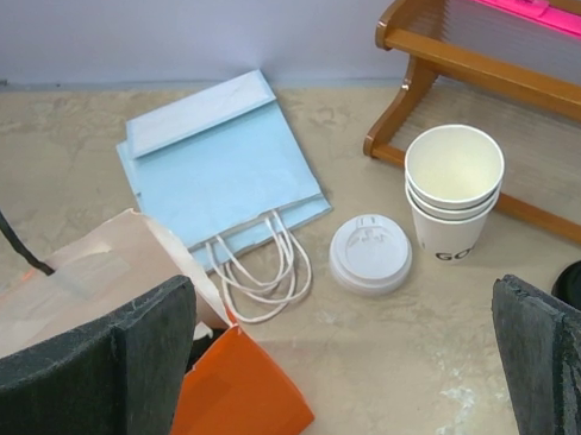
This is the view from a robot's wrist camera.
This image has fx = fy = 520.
closer one (the spot at (104, 290), the spot at (99, 350)) = the spot at (99, 350)
the spot at (99, 350) ↔ the spot at (467, 386) distance = 18.0 inches
Euclidean the spot at (193, 131)–the spot at (462, 396) = 18.4 inches
